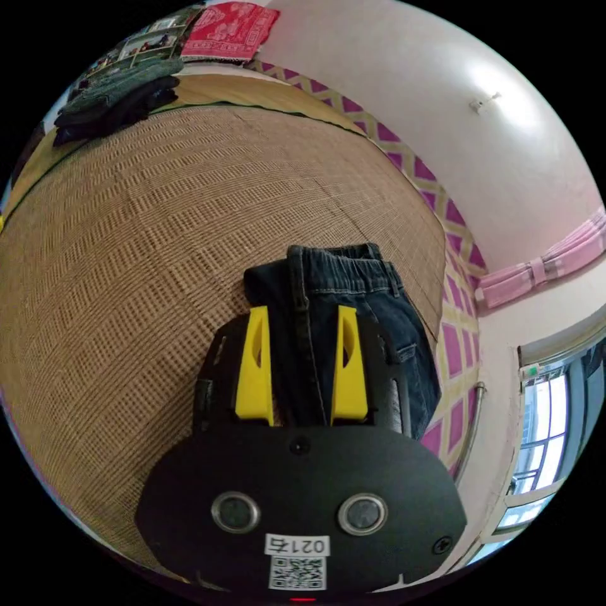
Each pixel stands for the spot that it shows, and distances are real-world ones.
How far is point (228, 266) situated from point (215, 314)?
0.153 ft

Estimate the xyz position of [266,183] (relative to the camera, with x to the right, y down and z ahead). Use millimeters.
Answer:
(-52, -176, 210)

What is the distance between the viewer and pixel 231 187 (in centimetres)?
17.9

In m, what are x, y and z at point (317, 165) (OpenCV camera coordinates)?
(0.029, -0.297, 0.298)

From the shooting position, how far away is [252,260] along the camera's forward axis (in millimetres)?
167

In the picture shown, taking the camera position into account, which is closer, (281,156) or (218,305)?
(218,305)

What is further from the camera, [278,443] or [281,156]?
[281,156]

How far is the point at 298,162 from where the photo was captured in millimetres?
269

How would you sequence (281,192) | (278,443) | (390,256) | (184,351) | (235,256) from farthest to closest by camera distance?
(390,256), (281,192), (235,256), (184,351), (278,443)

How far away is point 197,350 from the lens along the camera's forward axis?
0.12m

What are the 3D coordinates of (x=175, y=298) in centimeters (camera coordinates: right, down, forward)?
(-10.2, -0.9, 12.1)

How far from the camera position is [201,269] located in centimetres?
13.9

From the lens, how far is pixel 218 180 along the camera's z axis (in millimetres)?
172

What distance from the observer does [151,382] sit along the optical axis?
0.09 metres

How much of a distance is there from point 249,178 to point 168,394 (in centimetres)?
25.7

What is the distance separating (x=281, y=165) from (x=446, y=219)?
1.27 metres

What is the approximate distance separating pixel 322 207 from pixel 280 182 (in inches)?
2.93

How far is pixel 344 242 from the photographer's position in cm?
25.1

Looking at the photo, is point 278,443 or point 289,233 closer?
point 278,443

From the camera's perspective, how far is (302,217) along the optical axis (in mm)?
222

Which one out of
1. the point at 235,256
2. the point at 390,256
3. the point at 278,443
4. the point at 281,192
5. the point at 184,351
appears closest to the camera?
the point at 278,443

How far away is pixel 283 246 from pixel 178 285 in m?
0.12

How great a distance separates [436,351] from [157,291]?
464 mm
